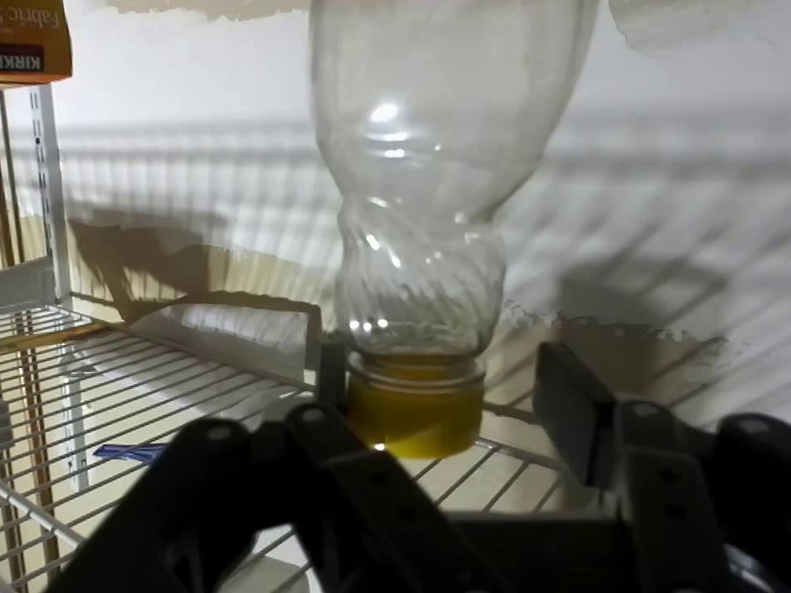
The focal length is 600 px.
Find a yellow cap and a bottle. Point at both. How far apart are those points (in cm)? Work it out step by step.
Yellow cap: pixel (415, 402), depth ~ 14.5 cm
Bottle: pixel (444, 75), depth ~ 13.3 cm
Gap in the image plane ~ 7.4 cm
Depth gap = 14.5 - 13.3 = 1.2 cm
Distance = sqrt(gap in the image plane**2 + depth gap**2) = sqrt(7.4**2 + 1.2**2) = 7.5 cm
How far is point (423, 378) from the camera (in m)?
0.15
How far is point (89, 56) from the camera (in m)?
0.69
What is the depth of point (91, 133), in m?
0.72
